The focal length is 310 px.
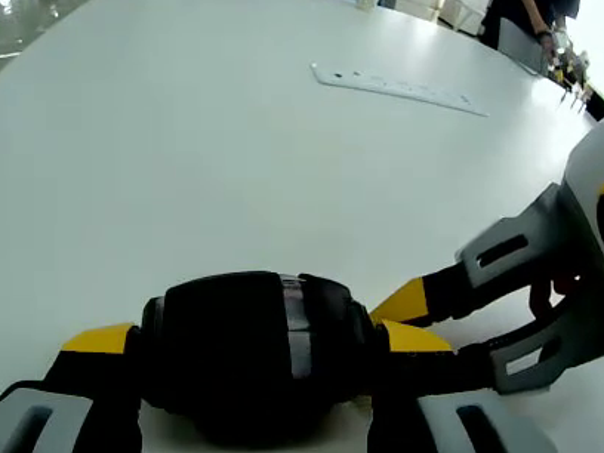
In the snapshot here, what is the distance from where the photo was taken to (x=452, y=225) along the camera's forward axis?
0.25 meters

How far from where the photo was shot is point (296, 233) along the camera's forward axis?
209mm

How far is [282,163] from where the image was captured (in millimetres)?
246

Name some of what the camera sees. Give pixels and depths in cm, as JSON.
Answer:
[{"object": "black tape measure", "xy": [255, 354], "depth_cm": 7.7}]

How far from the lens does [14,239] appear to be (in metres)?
0.14

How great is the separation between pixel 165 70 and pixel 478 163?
384 millimetres

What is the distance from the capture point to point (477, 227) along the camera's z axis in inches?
10.07

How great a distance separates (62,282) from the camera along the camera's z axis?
0.474 feet

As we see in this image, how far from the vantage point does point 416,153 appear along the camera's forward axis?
301 millimetres

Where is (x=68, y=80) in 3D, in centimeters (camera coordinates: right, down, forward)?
(-26.6, -16.0, 25.5)

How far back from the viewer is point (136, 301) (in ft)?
0.51

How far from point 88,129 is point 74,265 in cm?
13.9

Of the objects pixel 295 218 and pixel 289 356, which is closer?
pixel 289 356

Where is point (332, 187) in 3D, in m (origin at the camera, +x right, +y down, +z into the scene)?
(0.024, -0.030, 0.243)

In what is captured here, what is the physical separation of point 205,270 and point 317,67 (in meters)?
0.31

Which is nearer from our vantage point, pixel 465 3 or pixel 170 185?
pixel 170 185

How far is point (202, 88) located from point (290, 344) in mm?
290
